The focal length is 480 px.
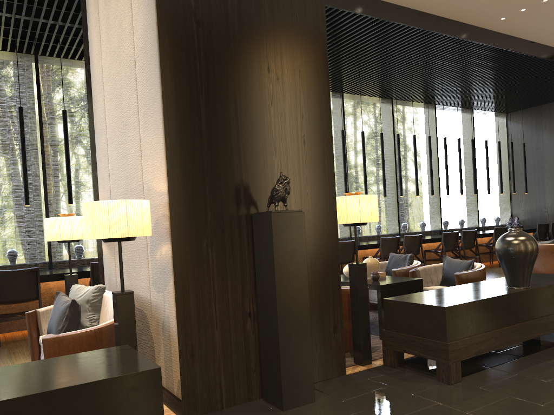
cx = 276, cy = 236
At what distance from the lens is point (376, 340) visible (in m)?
4.48

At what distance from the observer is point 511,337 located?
3.52 m

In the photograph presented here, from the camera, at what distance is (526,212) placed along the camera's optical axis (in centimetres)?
1329

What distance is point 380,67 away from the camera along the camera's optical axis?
8873 mm

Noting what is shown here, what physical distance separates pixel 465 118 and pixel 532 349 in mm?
10447

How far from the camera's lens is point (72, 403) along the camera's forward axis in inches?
76.9

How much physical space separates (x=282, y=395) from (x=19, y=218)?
18704 mm

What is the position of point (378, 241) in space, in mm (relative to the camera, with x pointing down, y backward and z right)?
(110, -9729, 2061)

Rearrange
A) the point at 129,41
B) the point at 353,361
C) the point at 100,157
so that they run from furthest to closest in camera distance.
the point at 100,157 > the point at 353,361 > the point at 129,41

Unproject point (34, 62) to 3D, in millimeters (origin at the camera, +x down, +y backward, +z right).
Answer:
(-2637, -7296, -3697)

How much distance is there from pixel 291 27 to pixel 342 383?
249cm

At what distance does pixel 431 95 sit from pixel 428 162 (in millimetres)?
1819

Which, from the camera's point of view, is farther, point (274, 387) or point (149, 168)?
point (149, 168)

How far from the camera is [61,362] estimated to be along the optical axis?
7.67 ft

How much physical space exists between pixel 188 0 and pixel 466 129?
37.3 ft

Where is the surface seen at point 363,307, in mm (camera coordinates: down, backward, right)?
(555, -3719, 674)

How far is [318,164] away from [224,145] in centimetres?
74

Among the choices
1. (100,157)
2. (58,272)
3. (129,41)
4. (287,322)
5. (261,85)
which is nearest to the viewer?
(287,322)

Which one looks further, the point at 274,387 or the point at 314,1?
the point at 314,1

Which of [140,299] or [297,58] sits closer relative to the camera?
[297,58]

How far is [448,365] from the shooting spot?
316 cm

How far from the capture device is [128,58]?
3432 mm

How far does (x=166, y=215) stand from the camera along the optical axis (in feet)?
9.66
